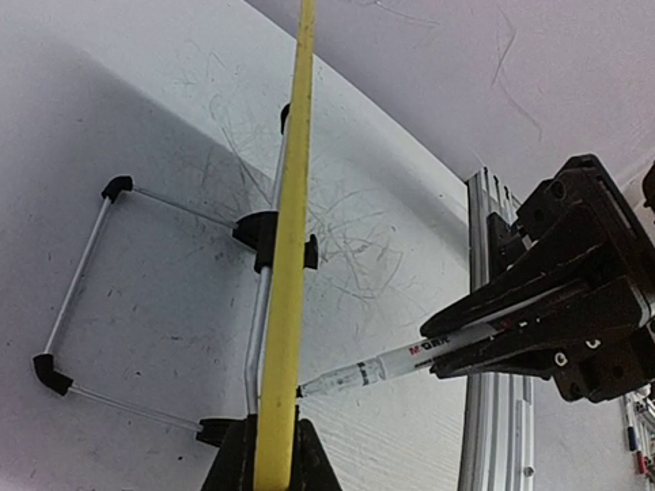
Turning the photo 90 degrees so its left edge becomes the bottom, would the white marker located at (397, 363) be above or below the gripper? Above
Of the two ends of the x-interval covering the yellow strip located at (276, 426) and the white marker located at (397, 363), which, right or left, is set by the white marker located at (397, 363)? Right
